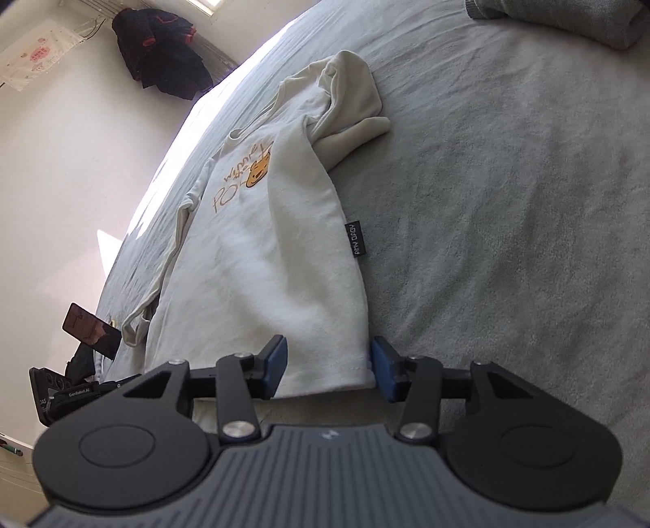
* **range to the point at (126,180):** 174.4 centimetres
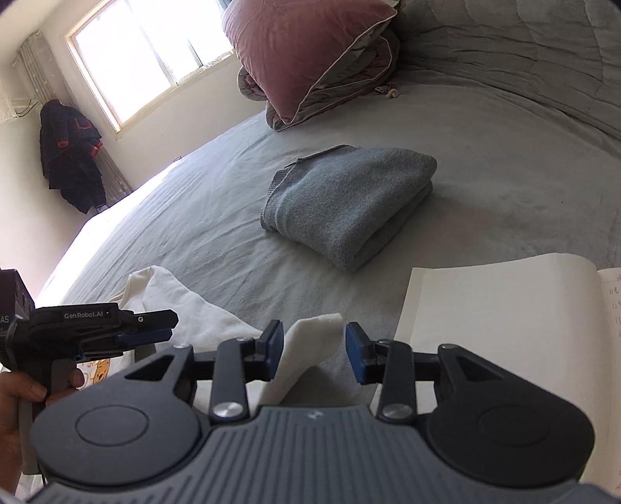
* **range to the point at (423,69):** 64.9 centimetres
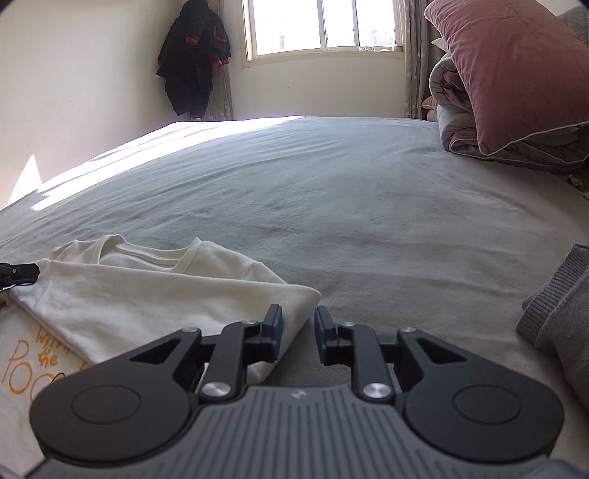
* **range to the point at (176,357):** 6.7 centimetres
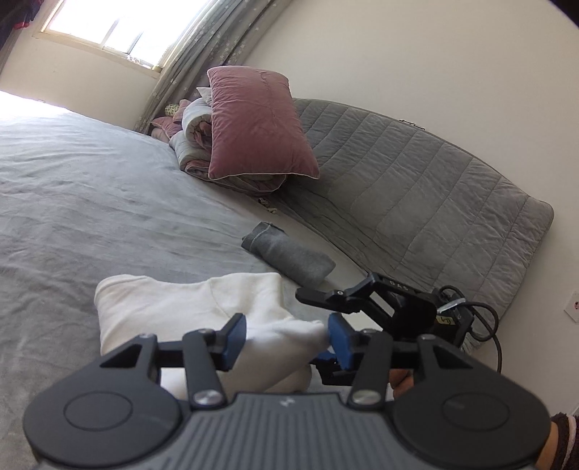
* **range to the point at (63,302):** 18.7 centimetres
